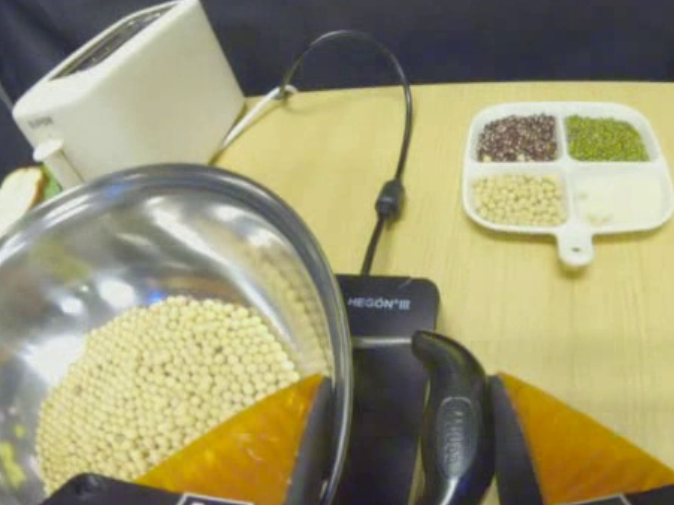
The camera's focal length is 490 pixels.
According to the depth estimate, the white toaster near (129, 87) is 32.7 cm from the camera.
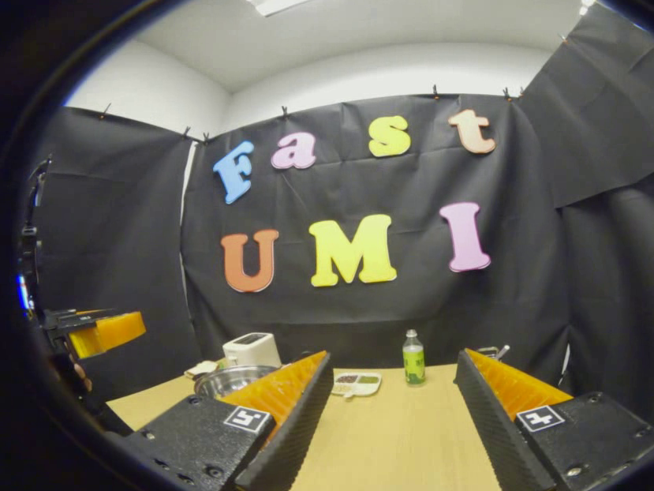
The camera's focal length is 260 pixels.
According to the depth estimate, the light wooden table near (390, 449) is 34.3 cm from the camera.
